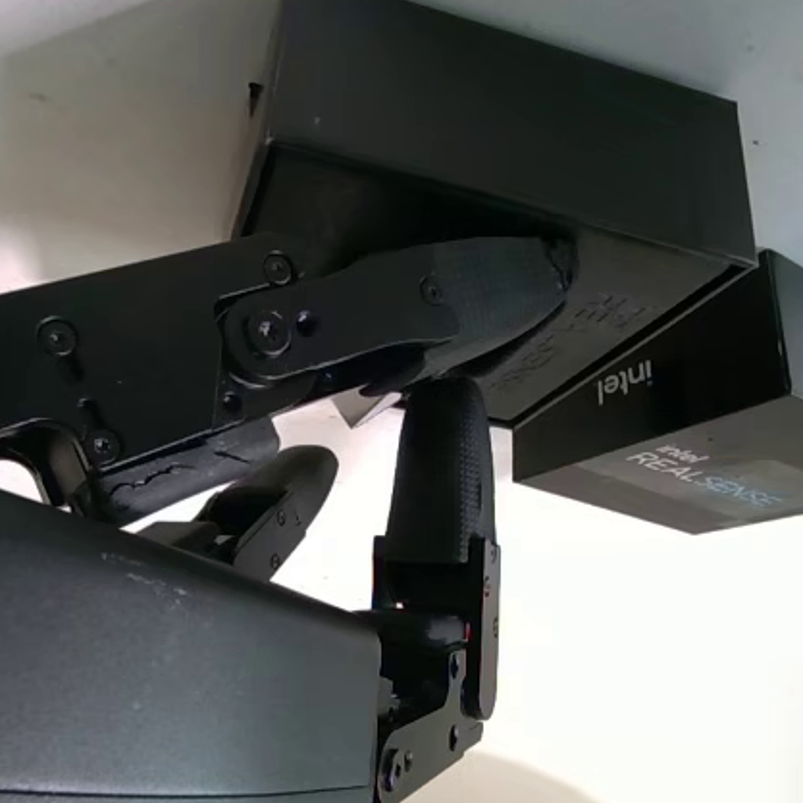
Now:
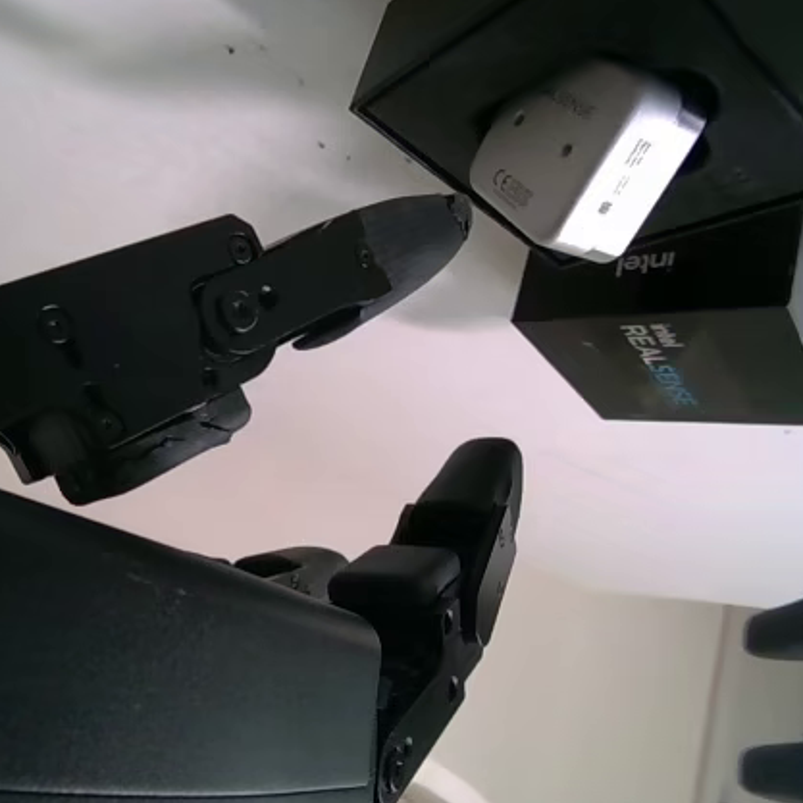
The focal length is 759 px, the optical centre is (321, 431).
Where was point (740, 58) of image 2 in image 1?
[503, 209]
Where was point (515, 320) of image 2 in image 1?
[518, 480]
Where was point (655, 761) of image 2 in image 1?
out of view
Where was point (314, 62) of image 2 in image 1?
hidden
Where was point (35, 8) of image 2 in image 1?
out of view
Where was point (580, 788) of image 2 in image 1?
out of view
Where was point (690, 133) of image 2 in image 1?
hidden
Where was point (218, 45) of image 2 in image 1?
hidden
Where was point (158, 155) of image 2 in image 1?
hidden
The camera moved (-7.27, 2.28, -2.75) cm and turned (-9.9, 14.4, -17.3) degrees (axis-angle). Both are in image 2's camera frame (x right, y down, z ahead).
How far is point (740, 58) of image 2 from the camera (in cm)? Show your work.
In image 1: (503, 209)
Lens distortion: small
With the camera's turn undone = (503, 209) rotated by (9.9, -14.4, 17.3) degrees = (395, 110)
Parallax in x = 395 − 740 = -345 px
Pixels from centre = 395 − 321 = 74 px
Depth = (focal length × move right − pixels from centre × move ahead) ÷ parallax = (759 × (-7.27) − 74 × (-2.75)) ÷ (-345) = (-5517.93 − (-203.5)) ÷ (-345) = -5314.43 ÷ (-345) = 15.4 cm
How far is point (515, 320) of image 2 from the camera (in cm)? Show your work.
In image 1: (518, 480)
Lens distortion: small
With the camera's turn undone = (518, 480) rotated by (9.9, -14.4, 17.3) degrees = (322, 377)
Parallax in x = 322 − 515 = -193 px
Pixels from centre = 322 − 321 = 1 px
Depth = (focal length × move right − pixels from centre × move ahead) ÷ parallax = (759 × (-7.27) − 1 × (-2.75)) ÷ (-193) = (-5517.93 − (-2.75)) ÷ (-193) = -5515.18 ÷ (-193) = 28.6 cm
